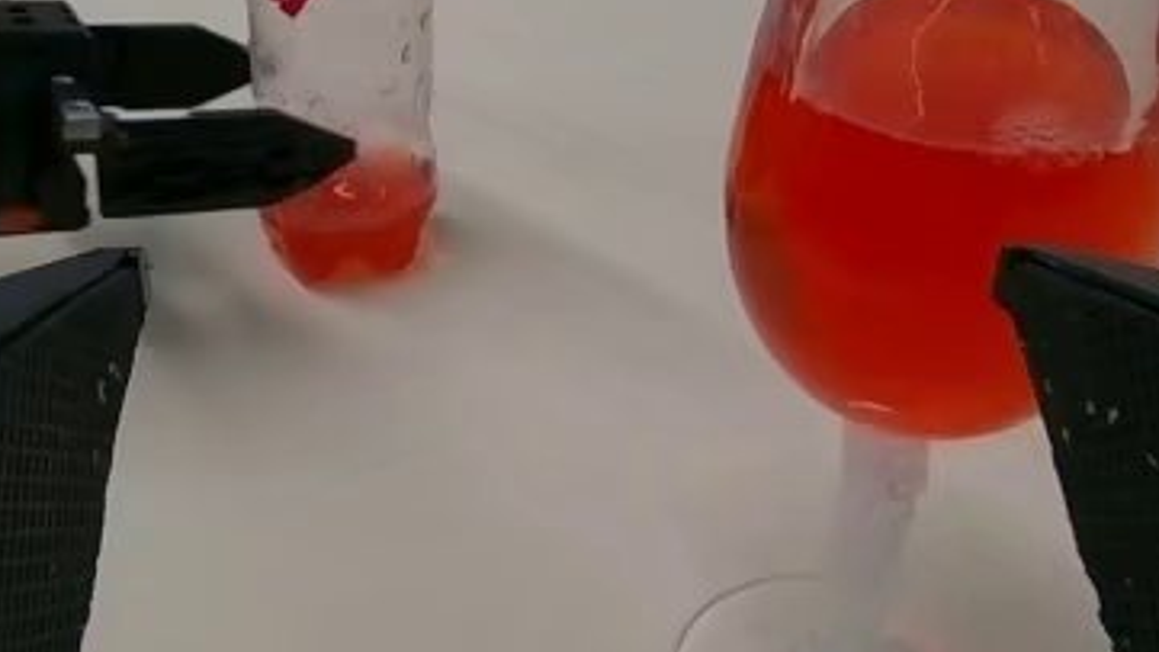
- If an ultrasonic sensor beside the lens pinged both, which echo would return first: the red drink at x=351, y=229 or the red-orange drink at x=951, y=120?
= the red-orange drink
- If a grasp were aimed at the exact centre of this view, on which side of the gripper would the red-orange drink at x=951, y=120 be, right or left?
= right
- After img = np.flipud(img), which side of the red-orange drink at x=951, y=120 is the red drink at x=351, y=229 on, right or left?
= left
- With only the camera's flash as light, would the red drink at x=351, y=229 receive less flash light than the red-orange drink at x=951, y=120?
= yes
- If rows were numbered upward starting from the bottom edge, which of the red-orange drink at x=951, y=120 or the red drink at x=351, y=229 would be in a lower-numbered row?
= the red drink
